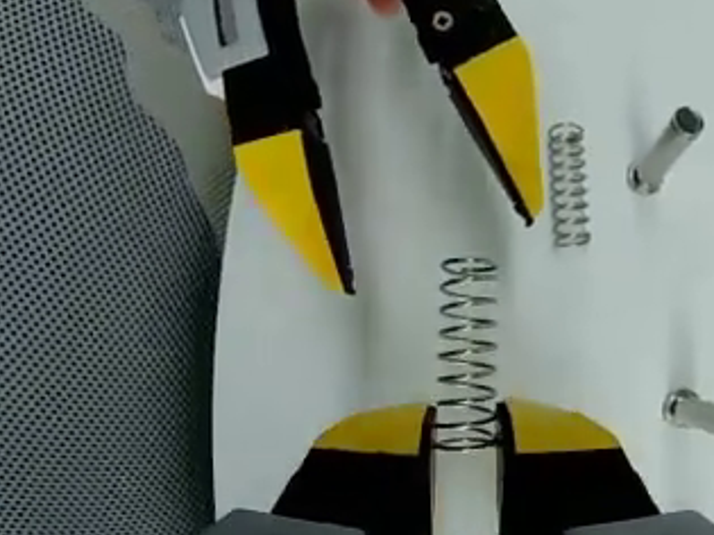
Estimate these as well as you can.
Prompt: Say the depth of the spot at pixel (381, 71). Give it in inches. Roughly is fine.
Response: 9 in

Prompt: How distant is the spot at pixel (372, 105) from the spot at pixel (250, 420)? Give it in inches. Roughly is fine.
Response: 6 in

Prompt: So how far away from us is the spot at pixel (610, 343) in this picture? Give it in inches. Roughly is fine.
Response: 7 in

